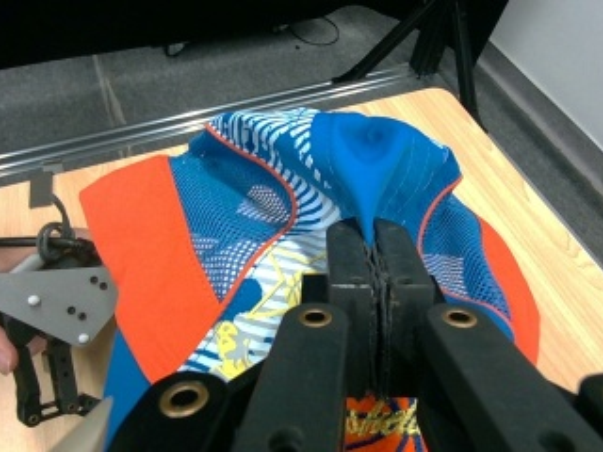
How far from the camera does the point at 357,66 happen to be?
1494mm

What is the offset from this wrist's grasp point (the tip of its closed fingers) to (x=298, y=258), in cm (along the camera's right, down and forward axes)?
(-1.7, 0.3, 2.8)

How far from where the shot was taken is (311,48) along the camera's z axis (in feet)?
5.355

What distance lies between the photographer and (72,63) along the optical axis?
1473mm

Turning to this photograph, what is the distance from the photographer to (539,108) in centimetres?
146.4

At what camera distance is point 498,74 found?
5.202ft

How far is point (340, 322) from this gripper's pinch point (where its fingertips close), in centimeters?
4.4

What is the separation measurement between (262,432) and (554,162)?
5.288 feet

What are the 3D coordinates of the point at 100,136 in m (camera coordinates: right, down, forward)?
(-0.612, -0.274, 1.288)

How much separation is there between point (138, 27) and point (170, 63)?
0.157 m

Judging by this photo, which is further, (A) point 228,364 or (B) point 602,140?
(B) point 602,140

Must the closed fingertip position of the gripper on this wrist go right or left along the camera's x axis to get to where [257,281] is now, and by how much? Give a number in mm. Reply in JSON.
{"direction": "left", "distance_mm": 31}

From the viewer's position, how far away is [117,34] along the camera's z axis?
1382 millimetres

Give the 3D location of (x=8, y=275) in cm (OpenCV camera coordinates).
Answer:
(-15.8, 2.7, 23.1)

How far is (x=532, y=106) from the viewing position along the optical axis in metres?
1.491

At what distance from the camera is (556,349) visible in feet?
1.238

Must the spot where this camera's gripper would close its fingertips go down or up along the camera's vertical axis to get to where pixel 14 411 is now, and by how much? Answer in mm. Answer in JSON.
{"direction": "down", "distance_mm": 136}

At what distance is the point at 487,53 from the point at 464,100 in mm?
423

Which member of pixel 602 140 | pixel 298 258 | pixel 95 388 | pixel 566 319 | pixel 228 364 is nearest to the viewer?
pixel 228 364

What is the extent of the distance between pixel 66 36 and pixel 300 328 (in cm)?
157.8

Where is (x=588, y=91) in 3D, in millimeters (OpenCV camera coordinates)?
(949, -445, 1282)

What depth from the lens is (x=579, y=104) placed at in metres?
1.326

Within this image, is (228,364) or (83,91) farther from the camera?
(83,91)

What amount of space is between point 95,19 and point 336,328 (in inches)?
61.08

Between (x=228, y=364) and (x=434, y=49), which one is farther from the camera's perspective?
(x=434, y=49)

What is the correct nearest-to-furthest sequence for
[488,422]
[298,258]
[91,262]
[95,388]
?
[488,422]
[298,258]
[91,262]
[95,388]

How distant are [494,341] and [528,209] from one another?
18.69 inches
